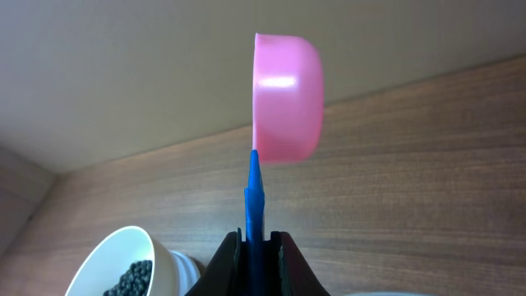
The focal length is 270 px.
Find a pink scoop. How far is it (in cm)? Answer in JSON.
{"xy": [288, 87], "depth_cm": 13.1}
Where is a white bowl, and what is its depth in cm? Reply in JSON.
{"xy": [128, 246], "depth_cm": 38.5}
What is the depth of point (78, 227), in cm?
65.4
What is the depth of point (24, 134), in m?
0.735
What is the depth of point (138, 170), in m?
0.656
